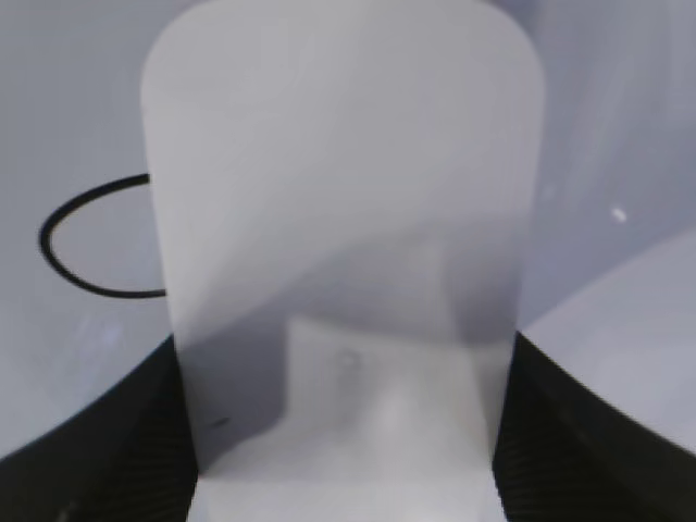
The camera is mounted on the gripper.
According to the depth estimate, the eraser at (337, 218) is 9 cm from the camera.
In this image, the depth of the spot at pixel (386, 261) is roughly 9 cm.
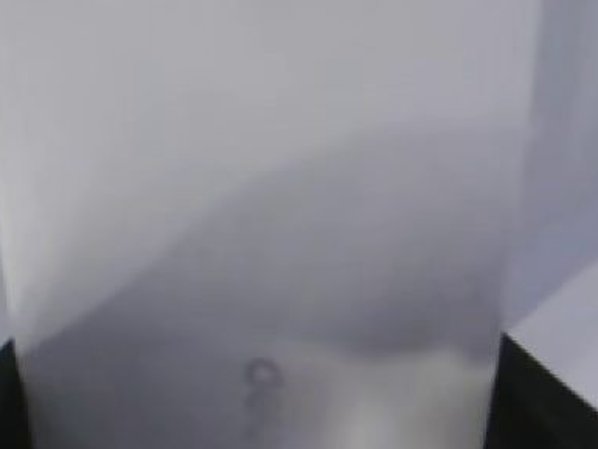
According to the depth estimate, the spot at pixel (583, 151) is 13 cm from the camera.
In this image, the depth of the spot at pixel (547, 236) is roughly 13 cm.
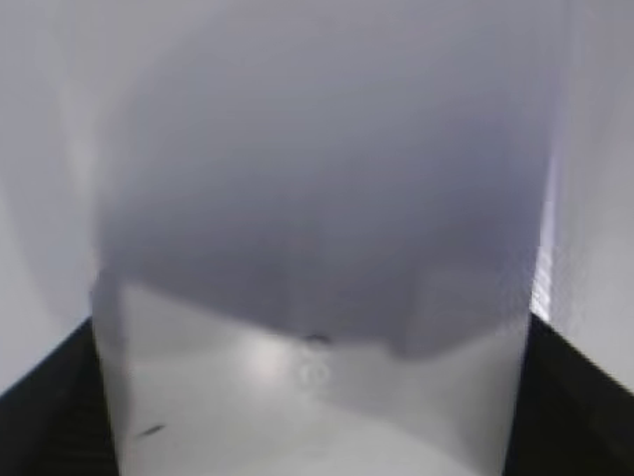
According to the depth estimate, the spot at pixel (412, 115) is 9 cm from the camera.
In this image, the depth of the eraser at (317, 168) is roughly 9 cm.
